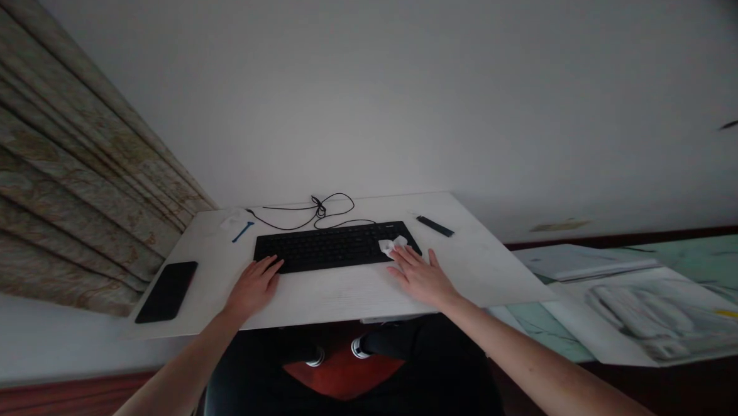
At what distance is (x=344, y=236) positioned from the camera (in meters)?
0.526

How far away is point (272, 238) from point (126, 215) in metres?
0.314

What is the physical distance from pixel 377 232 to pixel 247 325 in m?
0.388

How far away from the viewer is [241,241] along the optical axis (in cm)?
49.7

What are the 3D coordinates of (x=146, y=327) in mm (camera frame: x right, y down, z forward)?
(-432, 313, 300)

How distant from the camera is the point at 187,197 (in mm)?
502

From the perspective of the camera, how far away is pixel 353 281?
1.456ft

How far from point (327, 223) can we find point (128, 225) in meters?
0.454

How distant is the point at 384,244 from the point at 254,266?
1.039ft

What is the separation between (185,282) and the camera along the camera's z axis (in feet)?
1.277

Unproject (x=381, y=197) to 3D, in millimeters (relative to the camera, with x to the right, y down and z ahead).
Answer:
(38, -48, 727)

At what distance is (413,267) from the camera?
0.443 m

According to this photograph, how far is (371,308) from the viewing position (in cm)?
41.1

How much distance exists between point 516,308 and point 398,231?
1.652 feet

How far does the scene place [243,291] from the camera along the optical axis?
34.9 centimetres

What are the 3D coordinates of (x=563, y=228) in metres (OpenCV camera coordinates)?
(0.920, 0.135, 1.174)

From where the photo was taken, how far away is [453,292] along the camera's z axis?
0.398 meters

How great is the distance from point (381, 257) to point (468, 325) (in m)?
0.209
